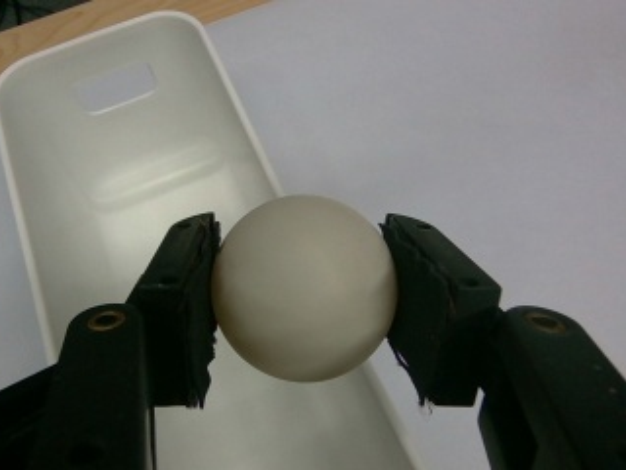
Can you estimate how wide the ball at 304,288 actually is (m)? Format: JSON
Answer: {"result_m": 0.039}
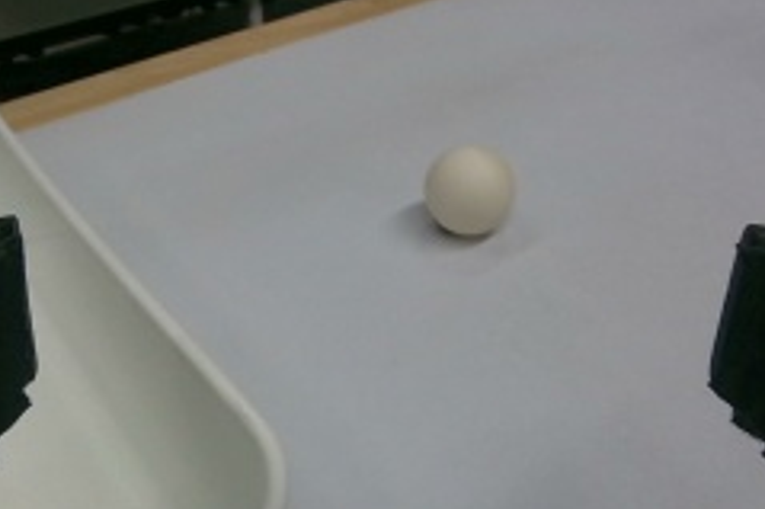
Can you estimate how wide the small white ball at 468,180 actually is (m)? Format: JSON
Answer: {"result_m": 0.038}
